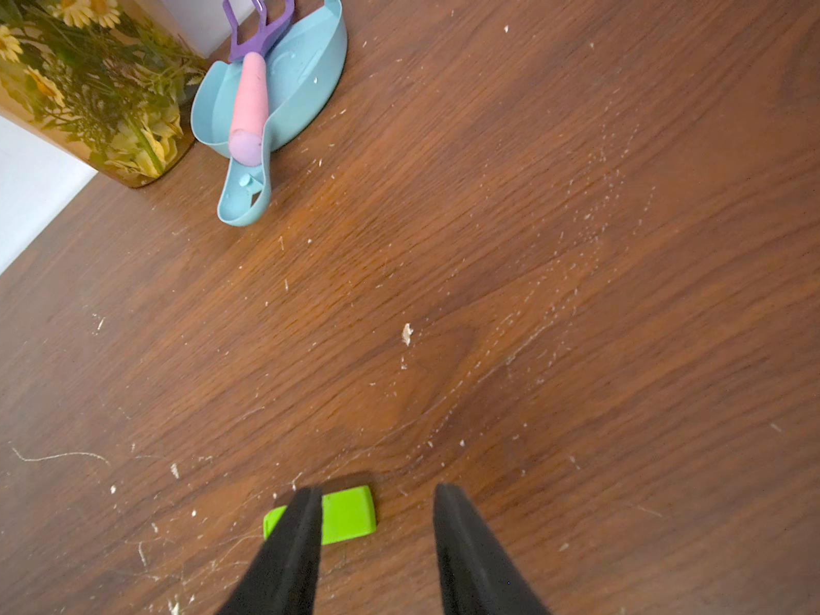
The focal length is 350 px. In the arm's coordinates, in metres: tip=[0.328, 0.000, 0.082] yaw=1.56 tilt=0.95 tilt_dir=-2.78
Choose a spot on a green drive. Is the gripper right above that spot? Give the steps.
Green drive: pixel (348, 513)
Going straight down, the gripper lands at: (435, 493)
Gap right in the picture ≈ -0.039 m
Gap up in the picture ≈ -0.009 m
Picture right, in the arm's axes = (cos(yaw), sin(yaw)) = (cos(1.56), sin(1.56)) = (0.011, 1.000)
Picture up, in the arm's axes = (-sin(yaw), cos(yaw)) = (-1.000, 0.011)
Move = gap right * picture right + gap up * picture up = -0.039 * (0.011, 1.000) + (-0.009) * (-1.000, 0.011) = (0.009, -0.039) m
Target = tip + move = (0.328, 0.000) + (0.009, -0.039) = (0.337, -0.039) m
Length of the move = sqrt(0.009^2 + (-0.039)^2) = 0.040 m
Lined up (within 0.02 m)? 0.040 >= 0.02, so no
